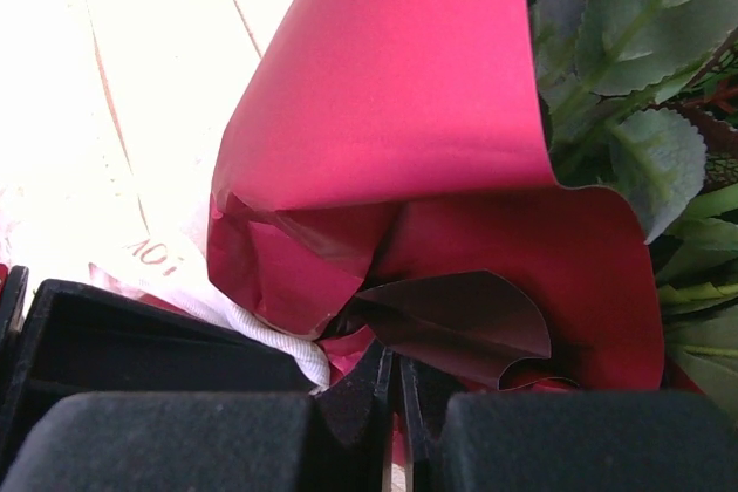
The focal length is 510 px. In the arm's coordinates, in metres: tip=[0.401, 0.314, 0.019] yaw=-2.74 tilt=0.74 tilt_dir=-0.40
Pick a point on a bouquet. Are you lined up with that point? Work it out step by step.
Bouquet: pixel (530, 246)
Where the gripper would land if lowered vertically: (418, 327)
Gap right in the image ≈ 0.044 m
Gap up in the image ≈ 0.040 m
Image right, in the arm's axes = (cos(yaw), sin(yaw)) = (cos(-2.74), sin(-2.74)) = (-0.920, -0.391)
Image up, in the arm's axes = (-sin(yaw), cos(yaw)) = (0.391, -0.920)
Move = gap right × image right + gap up × image up = 0.044 × (-0.920, -0.391) + 0.040 × (0.391, -0.920) = (-0.025, -0.054) m
Target = tip + move = (0.401, 0.314) + (-0.025, -0.054) = (0.376, 0.260) m
Length of the move = √((-0.025)² + (-0.054)²) = 0.060 m
Lined up (within 0.02 m)? 0.060 ≥ 0.02, so no
